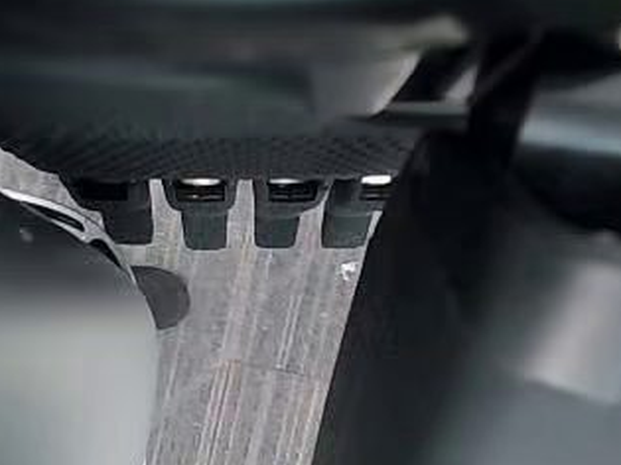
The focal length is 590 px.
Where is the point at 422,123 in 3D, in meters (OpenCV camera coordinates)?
(0.012, -0.011, 0.068)

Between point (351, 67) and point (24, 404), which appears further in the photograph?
point (24, 404)

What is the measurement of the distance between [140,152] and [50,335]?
40 mm

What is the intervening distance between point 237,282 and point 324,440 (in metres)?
0.55

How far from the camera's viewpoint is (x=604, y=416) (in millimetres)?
49

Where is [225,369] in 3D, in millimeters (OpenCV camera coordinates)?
(-88, 144, 606)

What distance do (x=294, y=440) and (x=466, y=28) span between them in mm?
609

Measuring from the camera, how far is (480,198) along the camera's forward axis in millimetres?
54

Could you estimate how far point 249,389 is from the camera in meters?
0.61

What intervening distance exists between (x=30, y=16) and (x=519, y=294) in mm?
47

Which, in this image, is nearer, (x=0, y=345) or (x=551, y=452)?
(x=551, y=452)

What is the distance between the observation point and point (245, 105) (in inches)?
2.56

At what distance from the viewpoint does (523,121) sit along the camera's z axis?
0.06 metres

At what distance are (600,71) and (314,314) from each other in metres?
0.59

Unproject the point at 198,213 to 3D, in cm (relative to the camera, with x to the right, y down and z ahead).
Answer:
(-2.3, -0.4, 12.1)

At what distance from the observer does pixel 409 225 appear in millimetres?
64

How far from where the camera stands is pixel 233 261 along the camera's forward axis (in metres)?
0.62

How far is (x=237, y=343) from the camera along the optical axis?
61.2 centimetres

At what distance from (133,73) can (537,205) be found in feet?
0.12

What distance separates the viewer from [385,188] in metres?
0.11

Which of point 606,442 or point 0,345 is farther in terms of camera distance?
point 0,345
